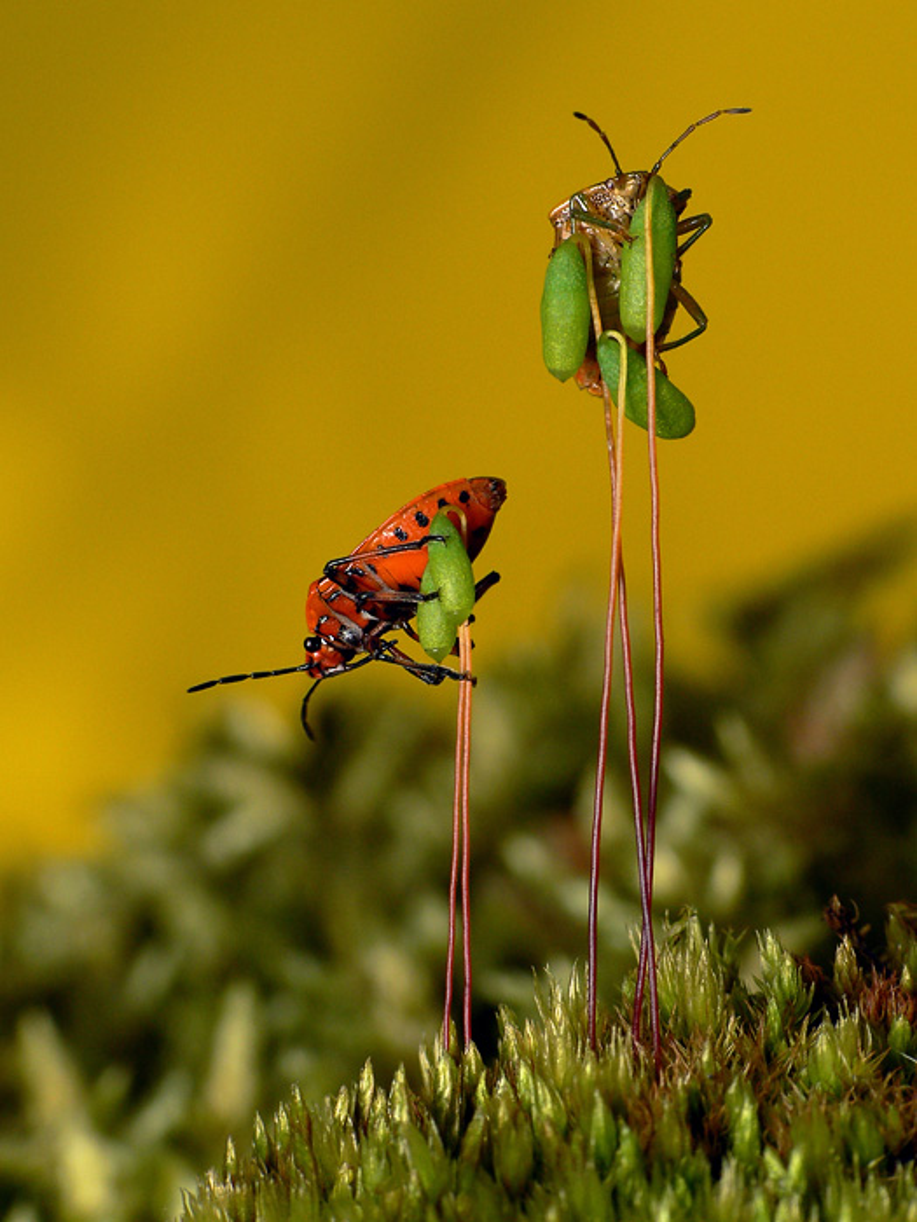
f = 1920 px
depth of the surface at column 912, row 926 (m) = 0.079
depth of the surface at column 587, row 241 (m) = 0.068
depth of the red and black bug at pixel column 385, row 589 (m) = 0.073
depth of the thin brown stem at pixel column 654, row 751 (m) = 0.066
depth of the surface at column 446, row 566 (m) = 0.067
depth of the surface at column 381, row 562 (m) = 0.073
